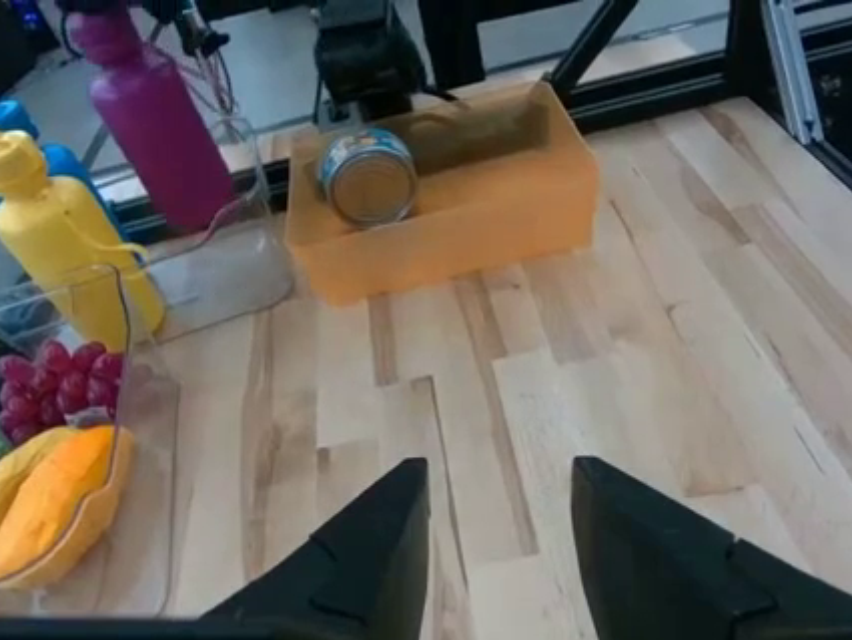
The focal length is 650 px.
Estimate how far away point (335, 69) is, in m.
0.583
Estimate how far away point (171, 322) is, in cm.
57.9
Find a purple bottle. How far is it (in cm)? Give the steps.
Position in the image: (143, 101)
Endpoints: (113, 133), (189, 95)
Apparent size = √((189 - 113)² + (133 - 95)²) = 85 px
Real size ≈ 6.7 cm
Depth = focal length · real size / apparent size = 650 · 6.7 / 85 = 51.2 cm
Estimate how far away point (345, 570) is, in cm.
6.6
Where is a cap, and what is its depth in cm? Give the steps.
Position in the image: (5, 161)
Endpoints: (6, 133), (6, 193)
Apparent size = 193 - 133 = 60 px
Real size ≈ 4.1 cm
Depth = focal length · real size / apparent size = 650 · 4.1 / 60 = 44.4 cm
